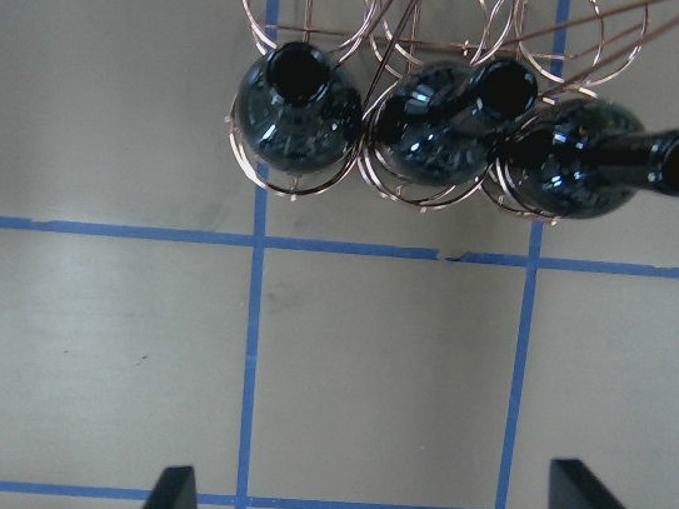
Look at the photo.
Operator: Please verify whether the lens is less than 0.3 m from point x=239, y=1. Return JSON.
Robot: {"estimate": false}
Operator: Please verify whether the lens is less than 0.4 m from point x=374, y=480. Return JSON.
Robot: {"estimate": false}
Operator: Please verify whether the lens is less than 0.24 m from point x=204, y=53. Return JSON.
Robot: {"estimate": false}
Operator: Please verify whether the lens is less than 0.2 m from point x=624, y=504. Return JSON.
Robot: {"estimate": false}
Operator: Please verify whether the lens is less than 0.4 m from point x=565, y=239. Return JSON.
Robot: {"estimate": false}
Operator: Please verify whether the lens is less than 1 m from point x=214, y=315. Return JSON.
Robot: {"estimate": true}
